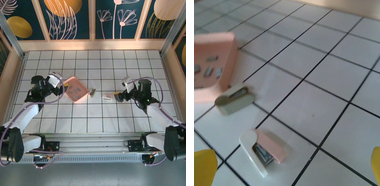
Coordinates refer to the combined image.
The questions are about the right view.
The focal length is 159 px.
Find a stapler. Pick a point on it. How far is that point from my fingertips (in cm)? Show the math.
Where the fingertips would meet: pixel (293, 156), depth ≈ 9.3 cm
Stapler: pixel (235, 99), depth ≈ 27.1 cm
Ahead = object depth - fingertip depth = 27.1 - 9.3 = 17.8 cm
Right of the fingertips ≈ -9.4 cm
Down from the fingertips ≈ -3.2 cm
Distance = sqrt(ahead^2 + right^2 + down^2) = sqrt(17.8^2 + (-9.4)^2 + (-3.2)^2) = 20.4 cm
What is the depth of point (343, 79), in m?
0.31
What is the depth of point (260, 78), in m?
0.33
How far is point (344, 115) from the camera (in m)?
0.26
